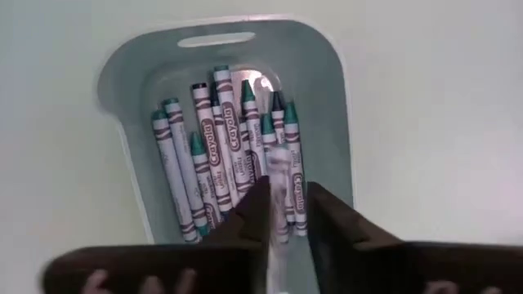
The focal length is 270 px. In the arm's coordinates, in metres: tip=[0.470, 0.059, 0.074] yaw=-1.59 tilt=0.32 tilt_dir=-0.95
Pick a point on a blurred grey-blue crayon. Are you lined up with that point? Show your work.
Blurred grey-blue crayon: pixel (279, 167)
Where the gripper would land: (258, 162)
Error right in the image ≈ 0.014 m
Error up in the image ≈ -0.005 m
Image right, in the arm's axes = (cos(yaw), sin(yaw)) = (cos(-1.59), sin(-1.59)) = (-0.019, -1.000)
Image up, in the arm's axes = (-sin(yaw), cos(yaw)) = (1.000, -0.019)
Move = error right * image right + error up * image up = 0.014 * (-0.019, -1.000) + (-0.005) * (1.000, -0.019) = (-0.005, -0.014) m
Target = tip + move = (0.470, 0.059) + (-0.005, -0.014) = (0.465, 0.045) m
Distance to move = sqrt((-0.005)^2 + (-0.014)^2) = 0.015 m
Lined up (within 0.02 m)? 0.015 < 0.02, so yes
